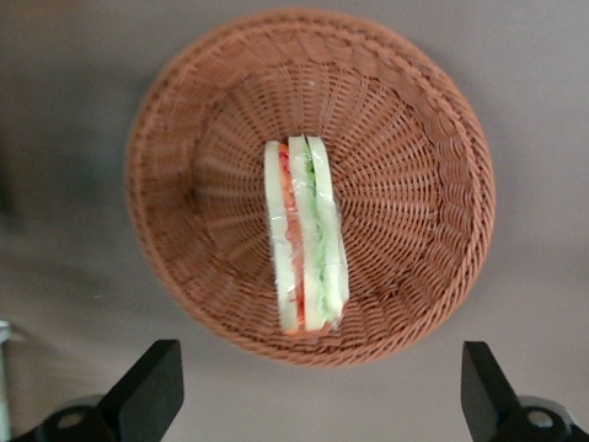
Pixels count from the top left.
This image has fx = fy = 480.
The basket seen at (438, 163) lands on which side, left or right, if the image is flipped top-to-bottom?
Right

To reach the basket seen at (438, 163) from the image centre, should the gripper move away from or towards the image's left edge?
Away from

